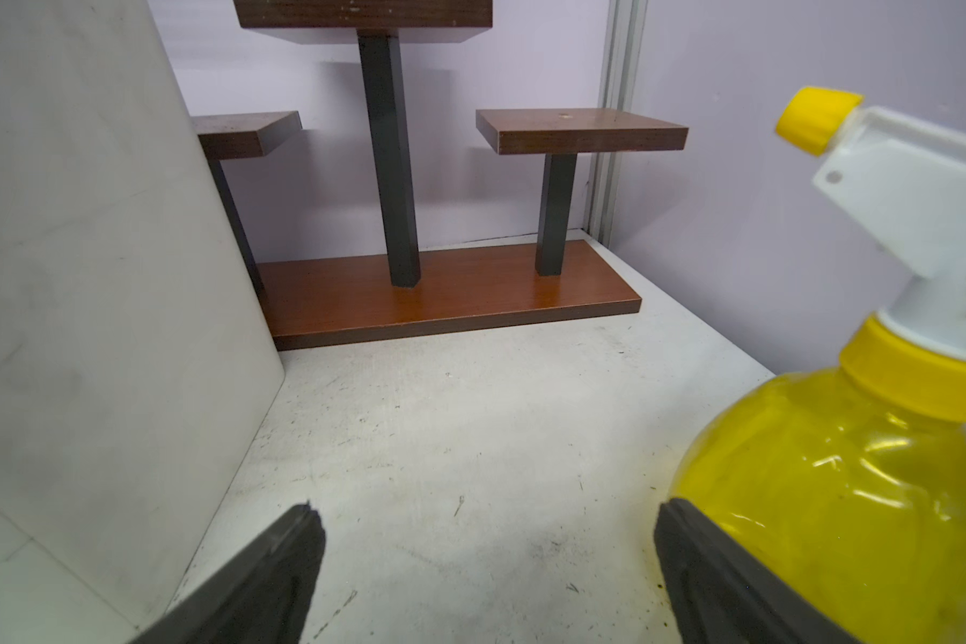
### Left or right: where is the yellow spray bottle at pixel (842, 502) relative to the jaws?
Right.

